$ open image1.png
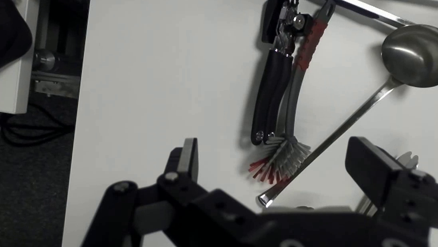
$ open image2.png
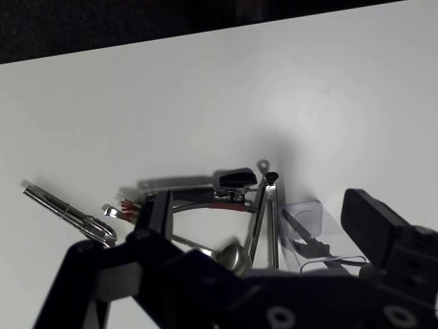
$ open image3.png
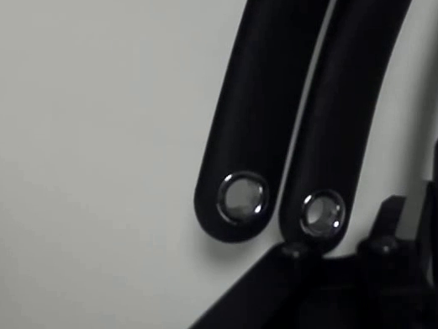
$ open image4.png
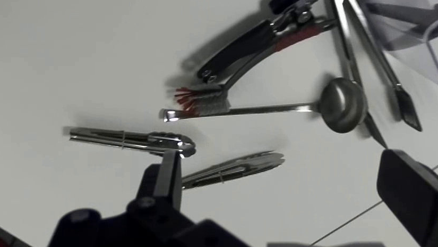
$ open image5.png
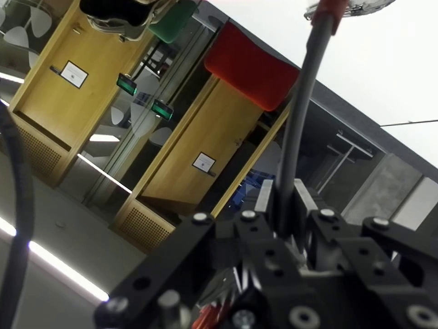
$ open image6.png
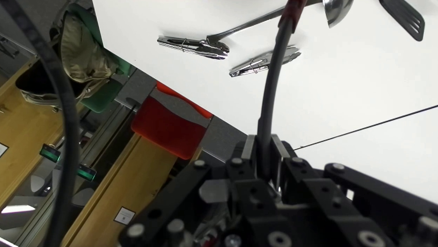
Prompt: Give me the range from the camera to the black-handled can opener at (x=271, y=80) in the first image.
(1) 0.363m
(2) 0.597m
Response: (1)

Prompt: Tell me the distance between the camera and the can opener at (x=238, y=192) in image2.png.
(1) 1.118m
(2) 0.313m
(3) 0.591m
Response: (3)

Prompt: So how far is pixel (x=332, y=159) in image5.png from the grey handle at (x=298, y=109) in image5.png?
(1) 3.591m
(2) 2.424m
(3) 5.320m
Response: (3)

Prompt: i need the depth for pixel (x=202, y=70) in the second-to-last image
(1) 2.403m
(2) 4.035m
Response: (2)

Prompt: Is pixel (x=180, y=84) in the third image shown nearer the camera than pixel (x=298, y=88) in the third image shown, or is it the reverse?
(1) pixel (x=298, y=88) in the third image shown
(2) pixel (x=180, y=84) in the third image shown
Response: (1)

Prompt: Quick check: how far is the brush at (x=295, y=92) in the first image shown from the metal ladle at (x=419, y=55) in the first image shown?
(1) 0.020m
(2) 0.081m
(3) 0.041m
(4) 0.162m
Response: (4)

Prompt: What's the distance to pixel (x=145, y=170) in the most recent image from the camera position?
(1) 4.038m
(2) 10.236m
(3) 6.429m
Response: (1)

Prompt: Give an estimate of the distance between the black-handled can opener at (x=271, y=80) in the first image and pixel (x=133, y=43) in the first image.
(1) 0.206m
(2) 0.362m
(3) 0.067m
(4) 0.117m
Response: (1)

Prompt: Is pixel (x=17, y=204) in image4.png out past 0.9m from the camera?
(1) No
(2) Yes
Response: (1)

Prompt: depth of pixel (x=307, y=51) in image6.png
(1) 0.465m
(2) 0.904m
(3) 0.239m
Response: (1)

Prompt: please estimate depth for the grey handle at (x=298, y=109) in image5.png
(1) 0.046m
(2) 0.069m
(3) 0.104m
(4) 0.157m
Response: (4)

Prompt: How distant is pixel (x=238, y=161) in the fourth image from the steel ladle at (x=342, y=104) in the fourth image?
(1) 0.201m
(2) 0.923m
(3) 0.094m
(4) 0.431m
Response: (1)

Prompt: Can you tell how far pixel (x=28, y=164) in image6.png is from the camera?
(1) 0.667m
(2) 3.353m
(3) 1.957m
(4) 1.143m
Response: (2)

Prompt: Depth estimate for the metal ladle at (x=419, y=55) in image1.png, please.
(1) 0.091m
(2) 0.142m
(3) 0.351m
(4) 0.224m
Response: (3)

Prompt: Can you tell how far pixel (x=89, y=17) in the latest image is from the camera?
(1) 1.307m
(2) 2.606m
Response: (1)

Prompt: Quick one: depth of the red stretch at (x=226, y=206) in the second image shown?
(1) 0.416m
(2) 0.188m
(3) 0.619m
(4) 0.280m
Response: (3)

